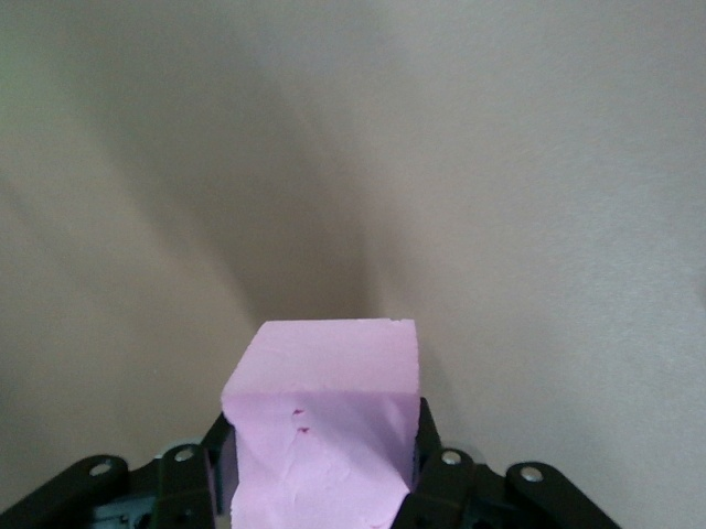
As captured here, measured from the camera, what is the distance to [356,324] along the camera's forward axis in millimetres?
170

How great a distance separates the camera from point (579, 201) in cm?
19.8

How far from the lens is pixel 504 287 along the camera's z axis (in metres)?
0.216

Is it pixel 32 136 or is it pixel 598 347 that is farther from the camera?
pixel 32 136

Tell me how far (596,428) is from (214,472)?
0.657 ft

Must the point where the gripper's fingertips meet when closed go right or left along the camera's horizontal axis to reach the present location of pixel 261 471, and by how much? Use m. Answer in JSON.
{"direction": "left", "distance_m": 0.019}

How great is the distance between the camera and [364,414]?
0.125 m

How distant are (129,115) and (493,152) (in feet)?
0.649

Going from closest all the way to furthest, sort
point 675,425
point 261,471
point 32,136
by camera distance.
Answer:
point 261,471 → point 675,425 → point 32,136

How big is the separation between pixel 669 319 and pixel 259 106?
8.95 inches

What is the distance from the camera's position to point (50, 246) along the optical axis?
0.901 ft

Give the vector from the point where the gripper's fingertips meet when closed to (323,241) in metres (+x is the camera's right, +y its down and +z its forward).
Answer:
(-0.007, -0.077, 0.068)

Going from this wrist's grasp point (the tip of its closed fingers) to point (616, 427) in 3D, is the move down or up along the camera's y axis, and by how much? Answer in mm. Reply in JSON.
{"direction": "down", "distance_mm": 21}

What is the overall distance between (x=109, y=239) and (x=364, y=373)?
0.208m

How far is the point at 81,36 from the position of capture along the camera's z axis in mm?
232

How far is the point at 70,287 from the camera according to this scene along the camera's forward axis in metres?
0.280

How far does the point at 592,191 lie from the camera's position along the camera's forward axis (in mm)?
196

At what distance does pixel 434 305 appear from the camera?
8.95 inches

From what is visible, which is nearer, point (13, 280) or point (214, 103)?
point (214, 103)

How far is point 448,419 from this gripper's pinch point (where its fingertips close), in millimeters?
103

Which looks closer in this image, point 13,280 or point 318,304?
point 318,304

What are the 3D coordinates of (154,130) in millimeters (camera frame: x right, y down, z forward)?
(-112, -77, 237)

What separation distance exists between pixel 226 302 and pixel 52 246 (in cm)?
12.5

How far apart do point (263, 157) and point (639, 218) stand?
0.609 feet

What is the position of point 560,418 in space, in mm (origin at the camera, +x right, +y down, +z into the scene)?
(110, 80, 228)

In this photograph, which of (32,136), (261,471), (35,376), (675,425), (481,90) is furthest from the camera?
(35,376)

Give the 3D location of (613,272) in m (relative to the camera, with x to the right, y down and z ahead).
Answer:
(0.123, 0.002, 0.203)
